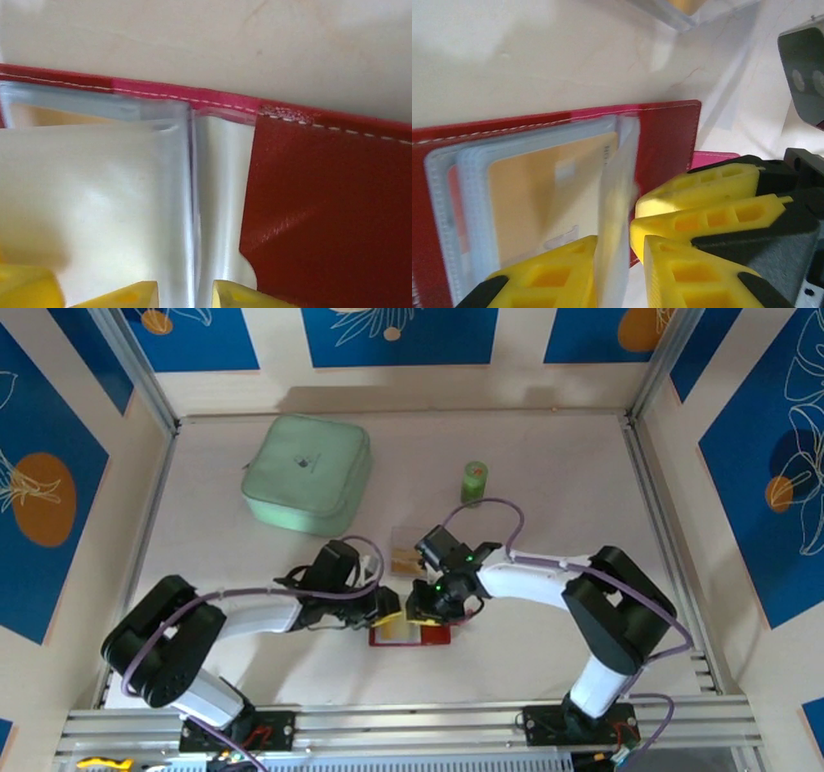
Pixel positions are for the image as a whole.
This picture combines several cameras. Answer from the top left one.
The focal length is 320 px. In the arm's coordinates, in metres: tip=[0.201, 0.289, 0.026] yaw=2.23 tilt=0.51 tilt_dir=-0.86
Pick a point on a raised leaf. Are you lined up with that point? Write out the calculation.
Raised leaf: at (77, 199)
Where the gripper would land: (190, 289)
Error right in the picture ≈ -0.027 m
Error up in the picture ≈ 0.030 m
Picture right, in the arm's axes = (cos(yaw), sin(yaw)) = (cos(2.23), sin(2.23)) = (-0.612, 0.790)
Picture up, in the arm's axes = (-sin(yaw), cos(yaw)) = (-0.790, -0.612)
Move = error right × picture right + error up × picture up = -0.027 × (-0.612, 0.790) + 0.030 × (-0.790, -0.612) = (-0.007, -0.040) m
New position = tip + move = (0.201, 0.289) + (-0.007, -0.040) = (0.194, 0.249) m
Distance to move = √((-0.007)² + (-0.040)²) = 0.041 m
Lined up (within 0.02 m)? 0.041 ≥ 0.02, so no
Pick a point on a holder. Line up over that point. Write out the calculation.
Holder: at (346, 215)
Where the gripper would land: (190, 289)
Error right in the picture ≈ 0.035 m
Error up in the picture ≈ 0.035 m
Picture right, in the arm's axes = (cos(yaw), sin(yaw)) = (cos(2.23), sin(2.23)) = (-0.612, 0.790)
Picture up, in the arm's axes = (-sin(yaw), cos(yaw)) = (-0.790, -0.612)
Move = error right × picture right + error up × picture up = 0.035 × (-0.612, 0.790) + 0.035 × (-0.790, -0.612) = (-0.049, 0.006) m
New position = tip + move = (0.201, 0.289) + (-0.049, 0.006) = (0.152, 0.295) m
Distance to move = √((-0.049)² + 0.006²) = 0.049 m
Already lined up (within 0.02 m)? 0.049 ≥ 0.02, so no
